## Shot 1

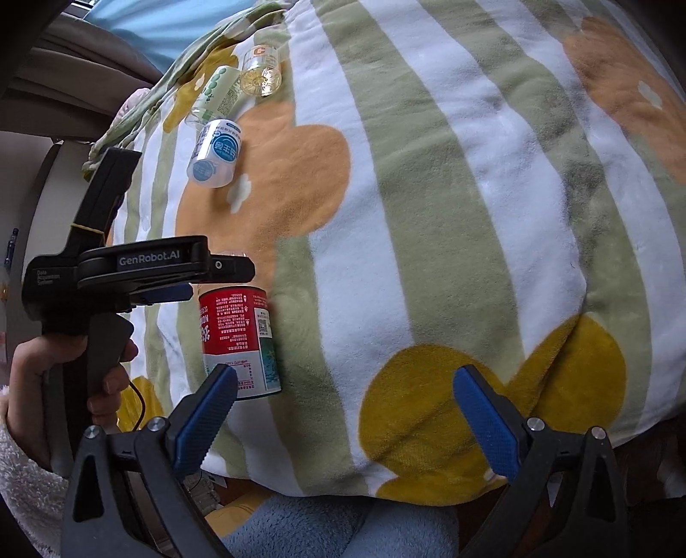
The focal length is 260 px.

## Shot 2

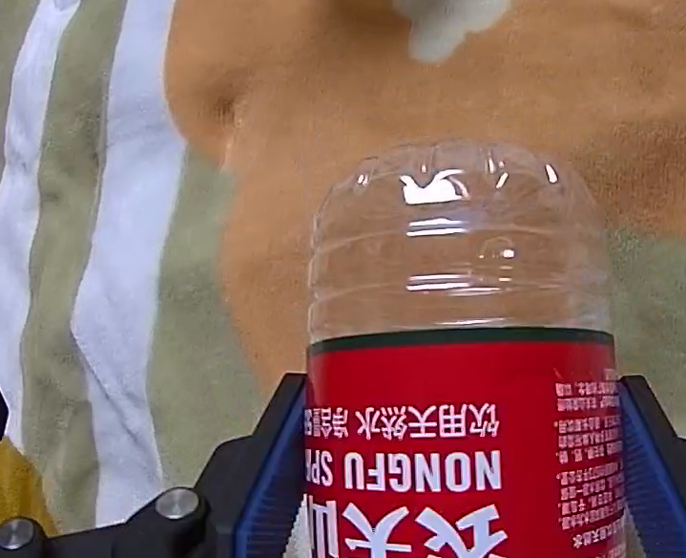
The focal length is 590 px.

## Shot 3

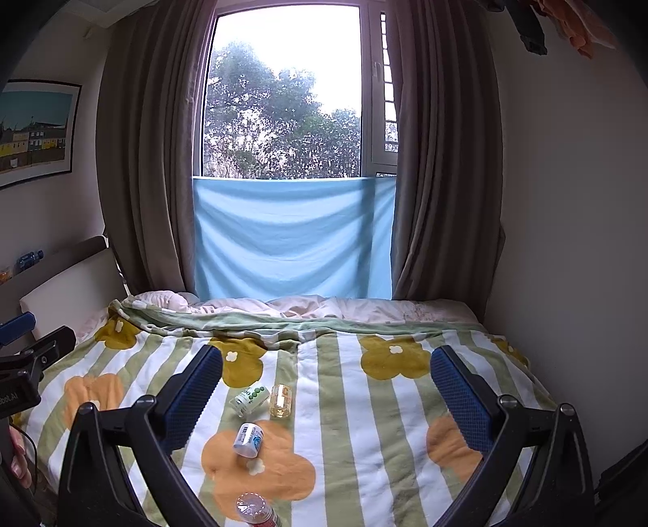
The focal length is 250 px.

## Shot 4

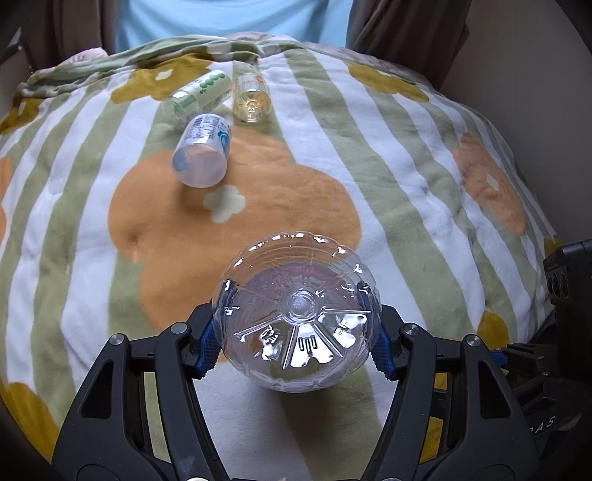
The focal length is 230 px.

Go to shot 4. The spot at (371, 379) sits 15 cm from the camera.
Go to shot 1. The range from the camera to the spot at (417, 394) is 17 cm.
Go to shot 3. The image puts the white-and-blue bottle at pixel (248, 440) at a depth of 46 cm.
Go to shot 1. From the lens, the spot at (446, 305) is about 16 cm away.
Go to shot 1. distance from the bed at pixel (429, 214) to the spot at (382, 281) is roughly 6 cm
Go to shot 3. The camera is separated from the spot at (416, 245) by 108 cm.
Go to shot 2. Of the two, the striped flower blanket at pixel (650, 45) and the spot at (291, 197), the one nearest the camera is the striped flower blanket at pixel (650, 45).
